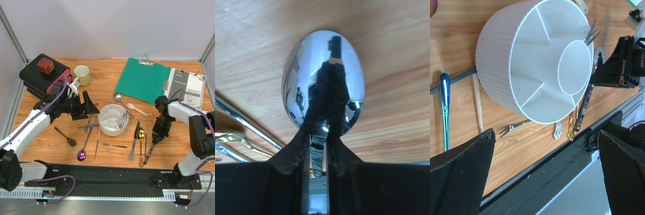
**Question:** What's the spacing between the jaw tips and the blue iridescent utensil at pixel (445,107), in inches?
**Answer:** 5.9 inches in a straight line.

